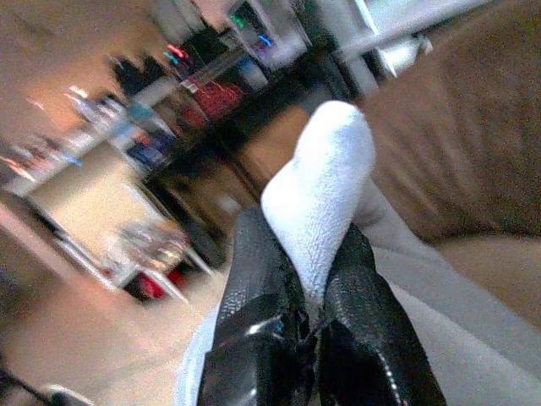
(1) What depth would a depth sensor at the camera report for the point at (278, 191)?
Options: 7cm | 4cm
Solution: 7cm
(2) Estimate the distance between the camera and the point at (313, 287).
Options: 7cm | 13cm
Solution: 7cm
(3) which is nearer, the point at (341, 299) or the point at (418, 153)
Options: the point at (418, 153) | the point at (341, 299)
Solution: the point at (341, 299)
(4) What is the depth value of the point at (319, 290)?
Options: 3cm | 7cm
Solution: 7cm
